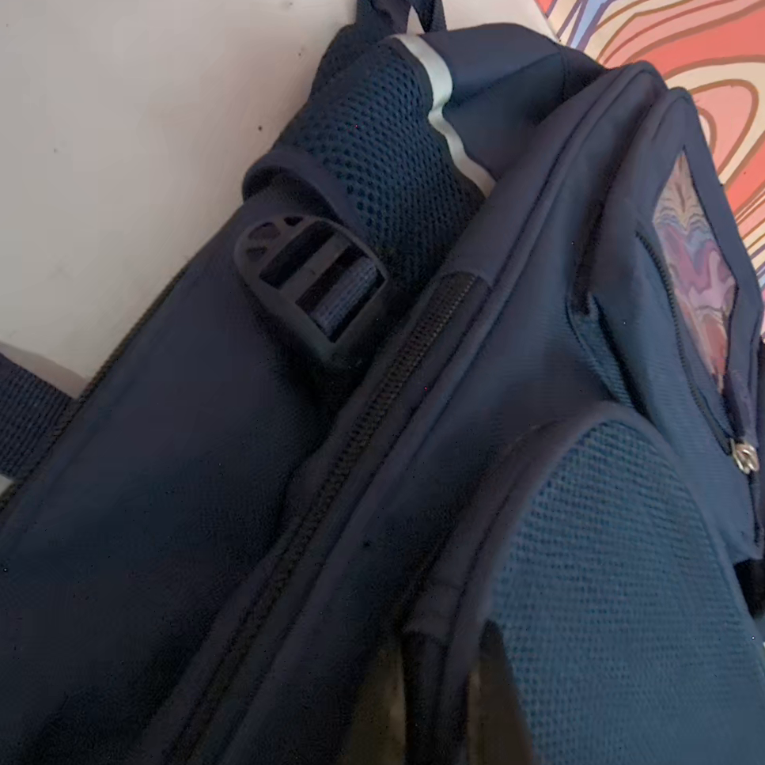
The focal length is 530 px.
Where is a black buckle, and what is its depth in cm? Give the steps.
Position in the image: (315, 274)
Endpoints: (278, 320), (358, 240)
Size in pixels = √((358 - 278)² + (320 - 240)²) = 113 px
Actual size ≈ 2.9 cm
Depth = focal length · actual size / size in pixels = 530 · 2.9 / 113 = 13.6 cm
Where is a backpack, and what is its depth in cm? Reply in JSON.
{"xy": [410, 564], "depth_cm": 10.3}
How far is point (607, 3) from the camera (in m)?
0.369
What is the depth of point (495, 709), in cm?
6.7
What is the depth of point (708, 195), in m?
0.253
